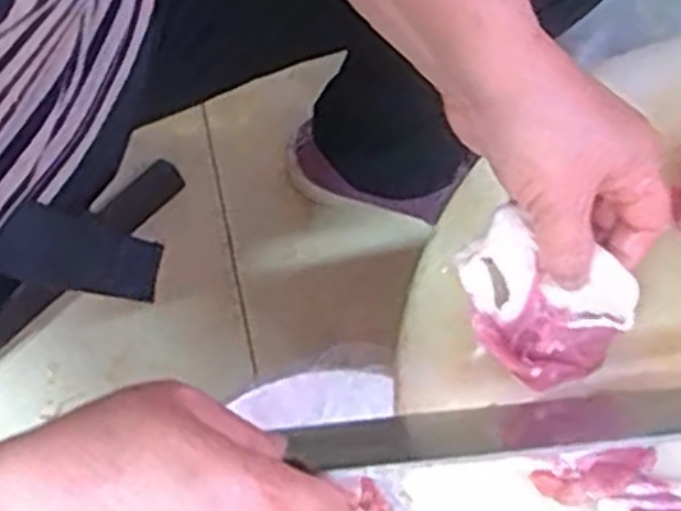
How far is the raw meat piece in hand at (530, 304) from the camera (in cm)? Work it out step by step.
Opposite edges: (469, 245), (606, 358)
Physical size ≈ 8.3 cm
Size in the image = sqrt((606 - 469)^2 + (358 - 245)^2) = 178 px
Focal length ≈ 900 px
Depth = focal length * physical size / size in the image = 900 * 8.3 / 178 = 42.0 cm
